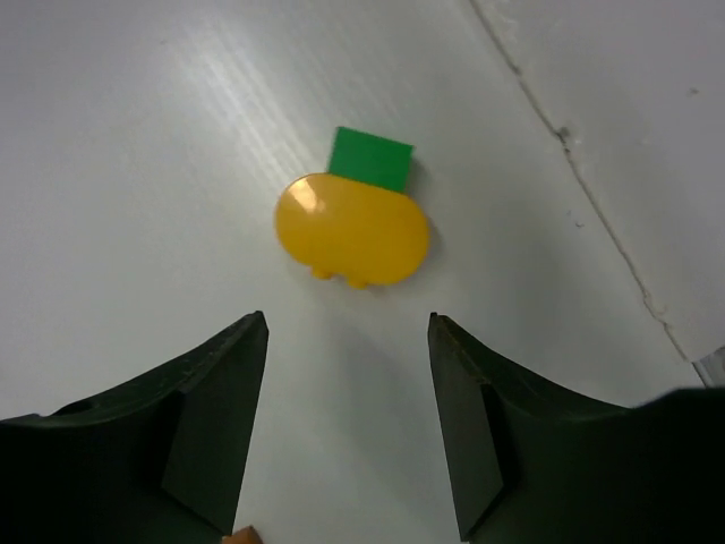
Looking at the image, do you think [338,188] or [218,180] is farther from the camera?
[218,180]

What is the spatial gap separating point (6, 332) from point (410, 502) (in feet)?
0.738

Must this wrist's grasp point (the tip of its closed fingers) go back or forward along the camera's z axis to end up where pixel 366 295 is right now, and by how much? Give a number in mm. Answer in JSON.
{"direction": "forward", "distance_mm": 64}

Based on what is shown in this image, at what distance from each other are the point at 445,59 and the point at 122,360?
0.213 m

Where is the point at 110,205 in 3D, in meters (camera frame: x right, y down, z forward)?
(-0.123, -0.032, 0.212)

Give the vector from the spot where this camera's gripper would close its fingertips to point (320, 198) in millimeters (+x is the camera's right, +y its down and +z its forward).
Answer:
(-12, -48, 28)

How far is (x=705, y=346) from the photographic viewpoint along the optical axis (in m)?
0.208

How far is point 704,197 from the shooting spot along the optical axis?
19.7cm

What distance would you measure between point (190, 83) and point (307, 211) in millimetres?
87

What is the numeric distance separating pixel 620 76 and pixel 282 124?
0.493 ft

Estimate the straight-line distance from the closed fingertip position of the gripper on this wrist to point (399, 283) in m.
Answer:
0.068

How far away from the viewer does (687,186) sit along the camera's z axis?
19.7 cm

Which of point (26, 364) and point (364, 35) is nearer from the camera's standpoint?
point (364, 35)

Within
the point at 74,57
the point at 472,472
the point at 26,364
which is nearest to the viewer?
the point at 472,472

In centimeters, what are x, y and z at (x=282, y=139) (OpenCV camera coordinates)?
(-3.9, -6.1, 20.4)

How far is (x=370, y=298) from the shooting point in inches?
8.42

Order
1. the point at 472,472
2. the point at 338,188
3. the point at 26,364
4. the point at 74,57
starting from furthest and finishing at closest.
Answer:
the point at 26,364 → the point at 74,57 → the point at 338,188 → the point at 472,472

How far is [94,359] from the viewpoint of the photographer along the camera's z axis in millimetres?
224

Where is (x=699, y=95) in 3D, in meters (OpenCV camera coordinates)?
(0.144, -0.077, 0.191)

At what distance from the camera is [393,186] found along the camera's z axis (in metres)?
0.178

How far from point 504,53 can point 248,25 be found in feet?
0.375

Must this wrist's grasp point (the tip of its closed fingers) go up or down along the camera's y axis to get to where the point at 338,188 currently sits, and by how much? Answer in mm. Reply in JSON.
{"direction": "up", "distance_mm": 52}

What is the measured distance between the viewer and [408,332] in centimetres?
21.6

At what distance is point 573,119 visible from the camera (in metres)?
0.195

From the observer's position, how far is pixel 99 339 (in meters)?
0.222

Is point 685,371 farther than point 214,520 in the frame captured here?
Yes
